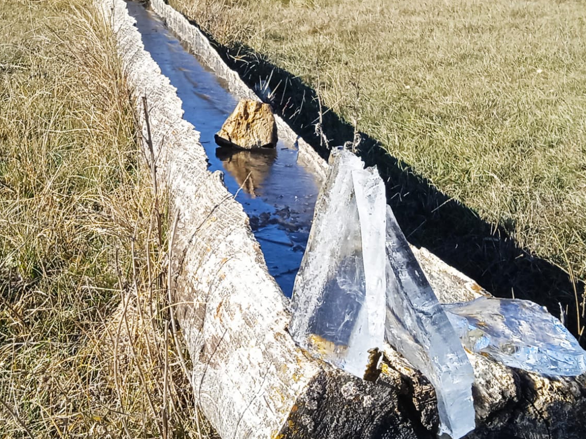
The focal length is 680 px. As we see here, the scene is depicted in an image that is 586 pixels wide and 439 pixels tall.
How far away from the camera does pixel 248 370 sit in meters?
1.81

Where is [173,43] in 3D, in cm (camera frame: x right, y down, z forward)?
(-117, -172, 651)

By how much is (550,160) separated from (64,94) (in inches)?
127

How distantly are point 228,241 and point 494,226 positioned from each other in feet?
5.46

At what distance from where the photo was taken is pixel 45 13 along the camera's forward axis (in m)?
7.91

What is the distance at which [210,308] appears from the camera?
2129 mm

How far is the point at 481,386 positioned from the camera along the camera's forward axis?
1.63 m

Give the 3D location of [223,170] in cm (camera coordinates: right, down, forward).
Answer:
(-36, -25, 347)

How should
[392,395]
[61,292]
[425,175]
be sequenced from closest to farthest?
1. [392,395]
2. [61,292]
3. [425,175]

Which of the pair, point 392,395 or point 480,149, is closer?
point 392,395

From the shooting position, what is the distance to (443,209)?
144 inches

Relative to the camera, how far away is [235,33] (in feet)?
23.7

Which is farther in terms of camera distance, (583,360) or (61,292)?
(61,292)

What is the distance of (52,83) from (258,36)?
2916 mm

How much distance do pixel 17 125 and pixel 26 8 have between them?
4.95 meters

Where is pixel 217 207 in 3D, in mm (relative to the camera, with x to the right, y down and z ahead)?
(-275, -44, 2459)

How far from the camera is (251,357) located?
71.9 inches

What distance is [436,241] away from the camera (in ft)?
11.2

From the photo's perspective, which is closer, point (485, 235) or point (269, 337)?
point (269, 337)

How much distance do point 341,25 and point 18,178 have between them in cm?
499

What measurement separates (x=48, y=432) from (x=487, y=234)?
2.23 metres

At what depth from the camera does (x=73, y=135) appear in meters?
4.21

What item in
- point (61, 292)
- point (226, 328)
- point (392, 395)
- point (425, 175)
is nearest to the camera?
point (392, 395)
